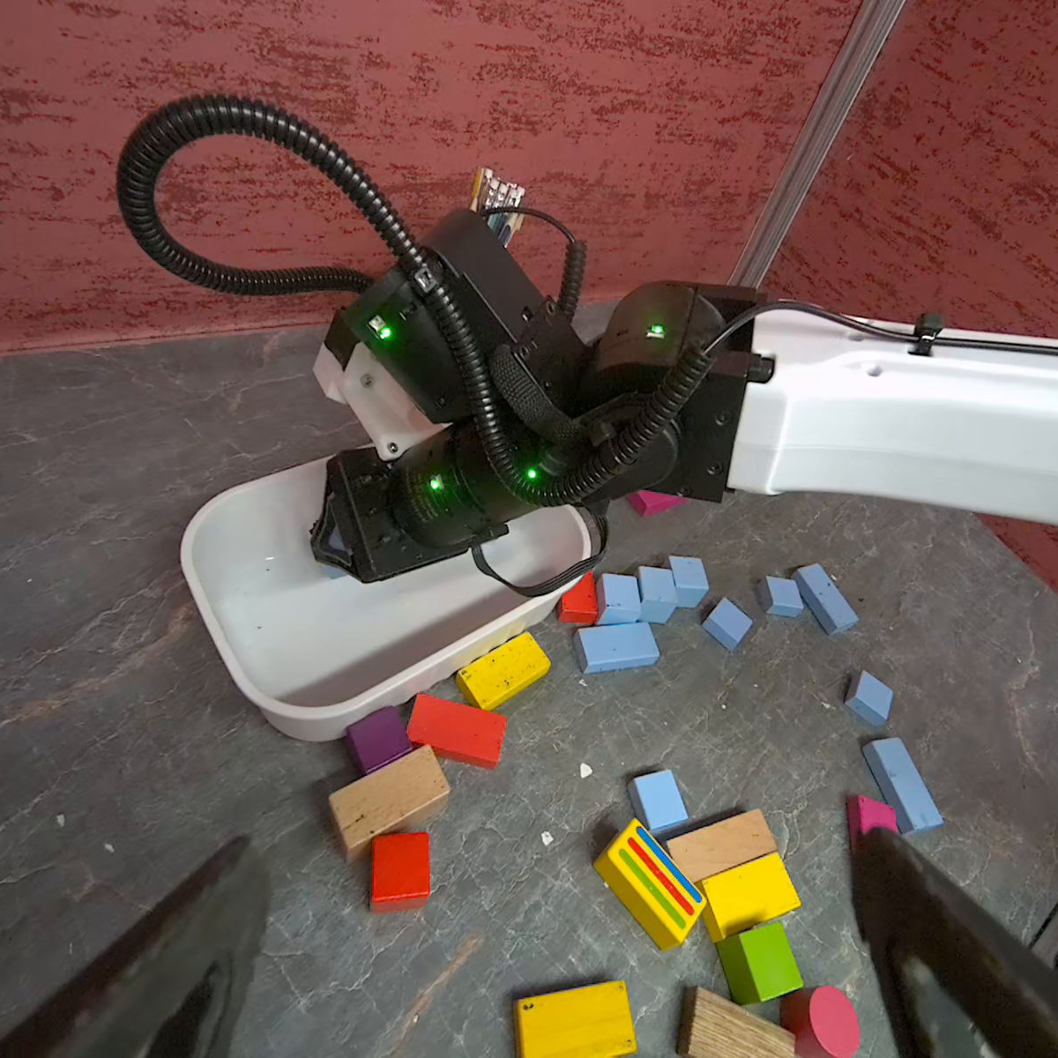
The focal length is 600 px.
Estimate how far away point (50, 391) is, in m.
0.463
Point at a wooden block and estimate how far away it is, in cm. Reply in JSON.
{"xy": [400, 795], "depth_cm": 33.0}
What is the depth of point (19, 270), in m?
0.457
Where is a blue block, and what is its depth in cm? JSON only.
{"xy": [888, 755], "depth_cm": 45.2}
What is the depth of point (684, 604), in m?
0.500
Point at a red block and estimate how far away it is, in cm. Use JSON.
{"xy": [458, 729], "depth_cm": 37.6}
